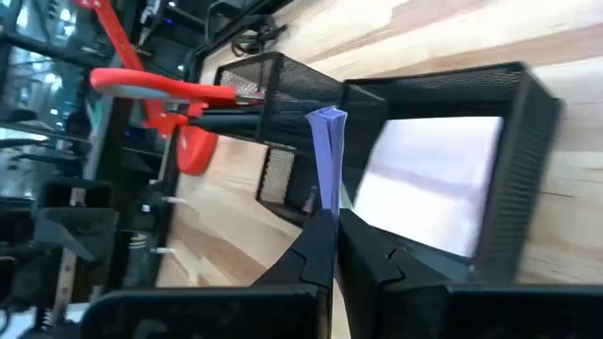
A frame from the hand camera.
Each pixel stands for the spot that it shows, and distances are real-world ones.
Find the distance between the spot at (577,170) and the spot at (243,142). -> I'd say 0.360 meters.
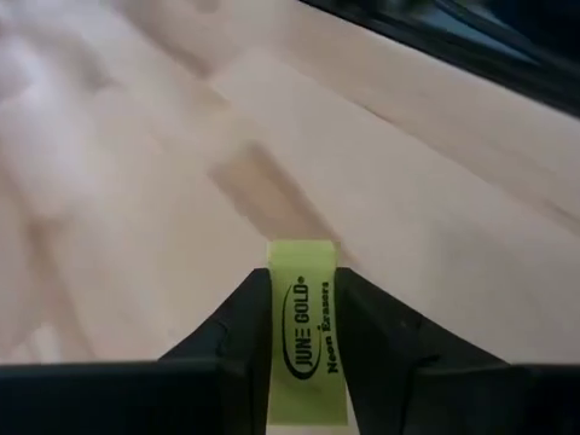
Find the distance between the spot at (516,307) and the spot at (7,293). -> I'd say 0.217 meters.
